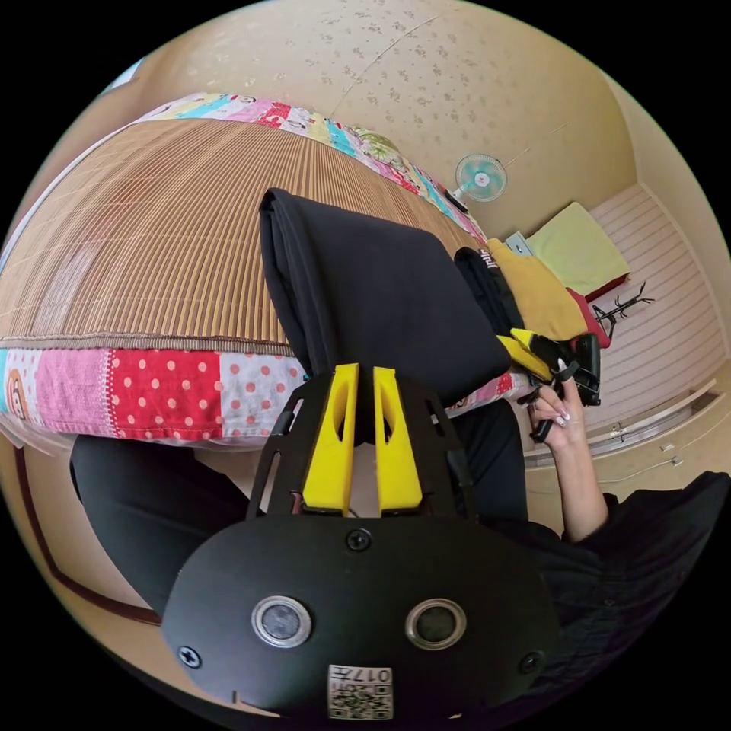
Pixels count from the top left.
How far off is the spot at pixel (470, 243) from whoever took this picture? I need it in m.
0.903 m

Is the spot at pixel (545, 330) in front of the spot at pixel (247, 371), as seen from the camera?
no

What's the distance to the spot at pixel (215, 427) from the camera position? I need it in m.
0.184 m

